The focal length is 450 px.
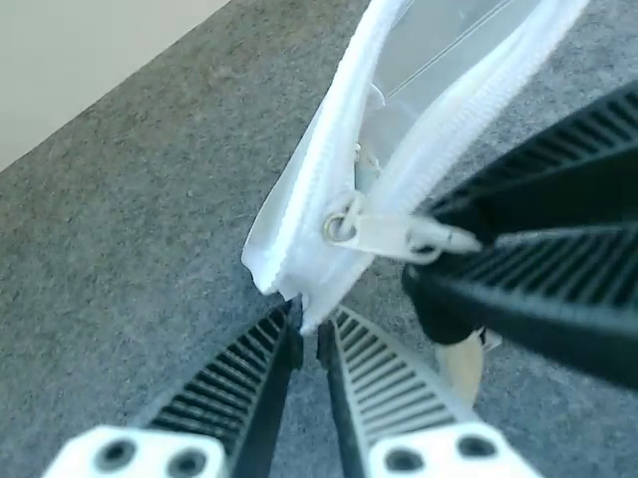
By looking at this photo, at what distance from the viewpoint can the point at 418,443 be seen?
7.2cm

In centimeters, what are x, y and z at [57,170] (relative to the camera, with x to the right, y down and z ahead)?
(-22.4, -4.9, 39.0)

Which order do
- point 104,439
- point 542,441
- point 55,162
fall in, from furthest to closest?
point 55,162, point 542,441, point 104,439

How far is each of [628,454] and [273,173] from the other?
0.790 ft

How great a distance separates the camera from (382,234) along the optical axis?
11.4 centimetres

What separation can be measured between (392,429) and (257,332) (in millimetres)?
46

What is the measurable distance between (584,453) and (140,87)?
0.413 m

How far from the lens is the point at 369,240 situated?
114 millimetres

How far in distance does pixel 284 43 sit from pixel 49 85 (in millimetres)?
237

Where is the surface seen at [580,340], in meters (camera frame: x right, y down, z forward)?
(0.044, 0.019, 0.076)

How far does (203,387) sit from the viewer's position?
0.093 metres

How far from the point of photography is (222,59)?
390 millimetres

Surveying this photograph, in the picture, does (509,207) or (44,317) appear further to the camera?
(44,317)

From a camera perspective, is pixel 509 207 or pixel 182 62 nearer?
pixel 509 207

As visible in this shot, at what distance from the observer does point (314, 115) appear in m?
0.324

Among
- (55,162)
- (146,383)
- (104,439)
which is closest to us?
(104,439)

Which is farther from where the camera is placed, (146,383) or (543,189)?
(146,383)

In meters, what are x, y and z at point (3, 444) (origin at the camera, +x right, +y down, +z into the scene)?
(-0.198, 0.137, 0.282)

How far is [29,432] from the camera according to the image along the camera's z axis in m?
0.280

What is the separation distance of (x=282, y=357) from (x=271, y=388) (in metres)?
0.011

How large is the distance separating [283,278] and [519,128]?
20.4 cm

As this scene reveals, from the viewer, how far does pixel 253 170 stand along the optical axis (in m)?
0.319

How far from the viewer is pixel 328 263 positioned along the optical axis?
12.1 centimetres
